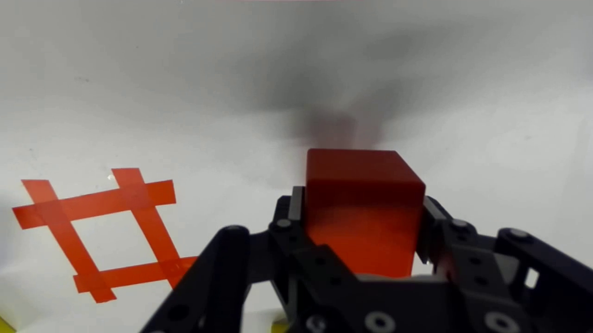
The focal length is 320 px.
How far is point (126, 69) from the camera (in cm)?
18.5
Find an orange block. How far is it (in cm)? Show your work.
Location: (365, 188)
Endpoints: (306, 209), (420, 215)
Size in the image = √((420 - 306)² + (215 - 209)²) = 114 px
True size ≈ 5.0 cm
Depth = focal length · true size / size in the image = 320 · 5.0 / 114 = 14.0 cm
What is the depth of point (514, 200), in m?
0.222
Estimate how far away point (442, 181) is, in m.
0.215
